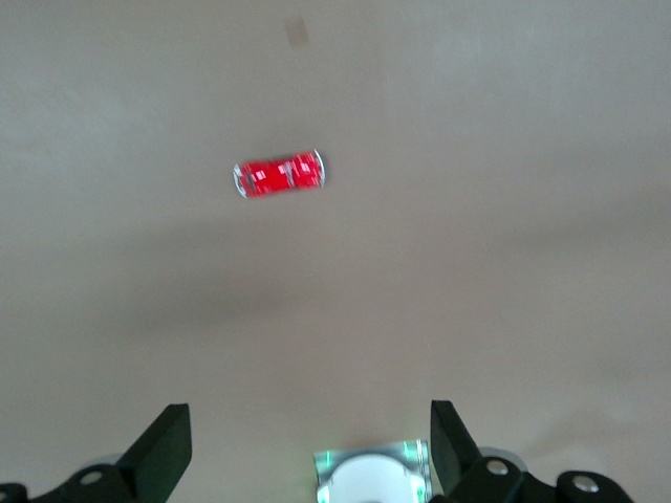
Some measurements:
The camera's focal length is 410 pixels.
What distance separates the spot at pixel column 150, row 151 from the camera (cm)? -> About 52.9 cm
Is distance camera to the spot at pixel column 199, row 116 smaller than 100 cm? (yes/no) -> Yes
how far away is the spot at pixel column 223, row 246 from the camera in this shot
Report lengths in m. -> About 0.573 m
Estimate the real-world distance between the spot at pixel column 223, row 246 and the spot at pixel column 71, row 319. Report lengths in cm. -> About 26.2 cm
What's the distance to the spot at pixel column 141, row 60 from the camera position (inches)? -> About 19.5 in
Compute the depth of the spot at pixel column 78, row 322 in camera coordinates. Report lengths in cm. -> About 60.3 cm
